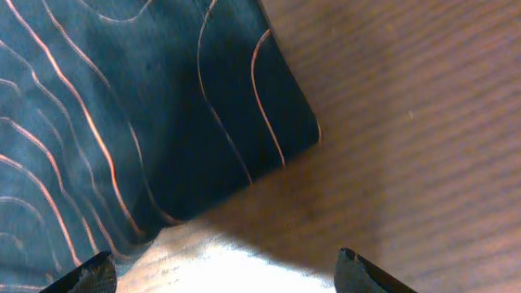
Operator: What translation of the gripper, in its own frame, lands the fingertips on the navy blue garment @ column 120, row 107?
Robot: 4.3 centimetres to the left, 4.2 centimetres up, 5.0 centimetres forward
